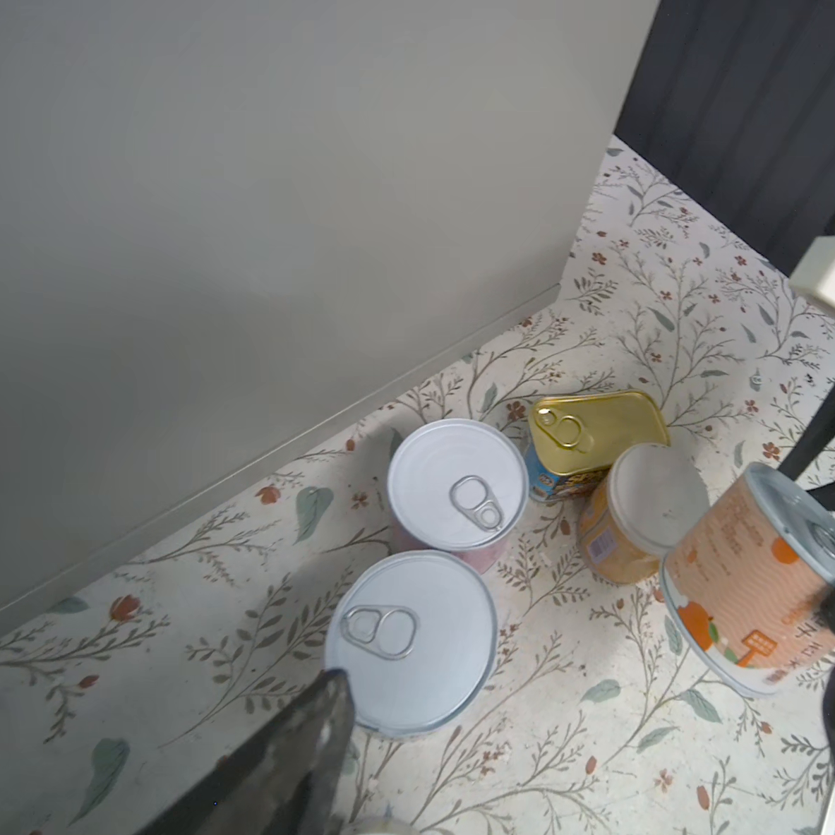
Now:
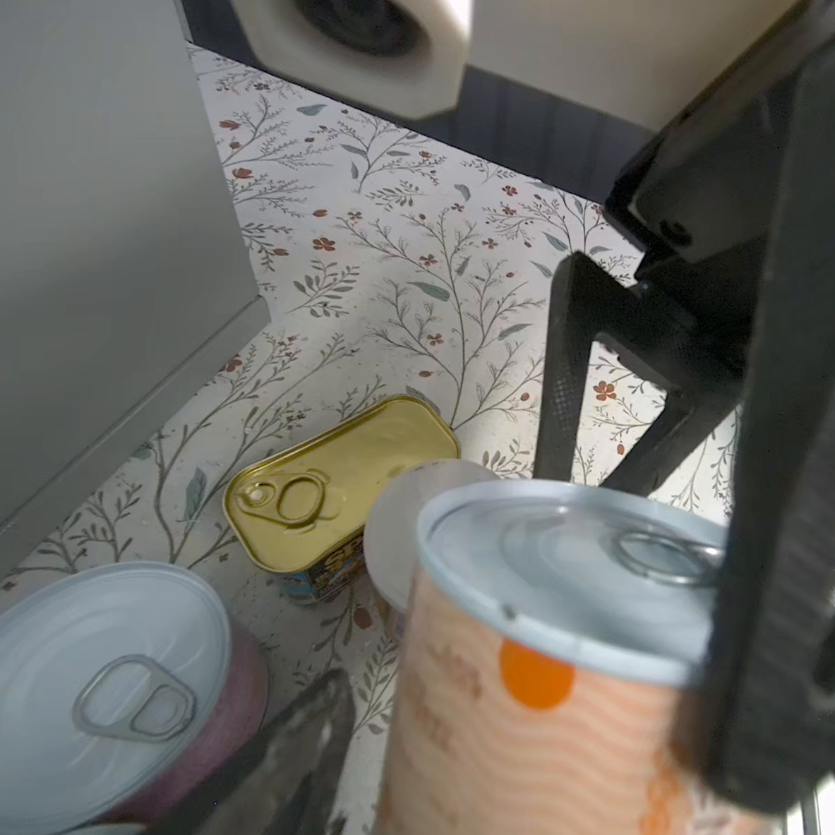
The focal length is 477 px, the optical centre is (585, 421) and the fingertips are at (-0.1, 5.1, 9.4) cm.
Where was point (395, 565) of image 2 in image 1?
[628, 499]
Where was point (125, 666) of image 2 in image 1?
[476, 482]
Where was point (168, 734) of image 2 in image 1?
[489, 529]
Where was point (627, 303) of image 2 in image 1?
out of view
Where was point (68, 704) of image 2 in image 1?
[448, 486]
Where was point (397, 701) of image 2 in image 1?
[709, 534]
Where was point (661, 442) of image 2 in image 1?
out of view
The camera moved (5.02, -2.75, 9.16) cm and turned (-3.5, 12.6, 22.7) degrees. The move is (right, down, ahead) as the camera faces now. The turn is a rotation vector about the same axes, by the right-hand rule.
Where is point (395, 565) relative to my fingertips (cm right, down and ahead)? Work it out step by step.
Same point in image 1: (628, 499)
Lens distortion: small
With the camera's turn undone = (628, 499) rotated by (3.5, -12.6, -22.7) degrees = (546, 468)
Shift in x = 546 - 395 = 151 px
Pixels from centre = 546 - 585 = -39 px
Depth = (focal length * move right - pixels from centre * move ahead) / shift = (477 * 5.02 - (-39) * 9.16) / 151 = (2394.54 - (-357.24)) / 151 = 2751.78 / 151 = 18.2 cm
Right of the camera: about -7.3 cm
Down from the camera: about 5.1 cm
Offset = (right, down, depth) - fingertips = (-7.3, 5.1, 18.2) - (-0.1, 5.1, 9.4) = (-7.2, 0.0, 8.8) cm
Between the fingers? no
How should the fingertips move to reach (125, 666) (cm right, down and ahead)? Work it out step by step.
Same point in image 1: (476, 482)
Lens distortion: small
With the camera's turn undone = (476, 482) rotated by (3.5, -12.6, -22.7) degrees = (392, 518)
Shift in x = 392 - 125 = 267 px
Pixels from centre = 392 - 585 = -193 px
Depth = (focal length * move right - pixels from centre * move ahead) / shift = (477 * 5.02 - (-193) * 9.16) / 267 = (2394.54 - (-1767.88)) / 267 = 4162.42 / 267 = 15.6 cm
Right of the camera: about -15.1 cm
Down from the camera: about 7.5 cm
Offset = (right, down, depth) - fingertips = (-15.1, 7.5, 15.6) - (-0.1, 5.1, 9.4) = (-15.0, 2.4, 6.2) cm
Between the fingers? no
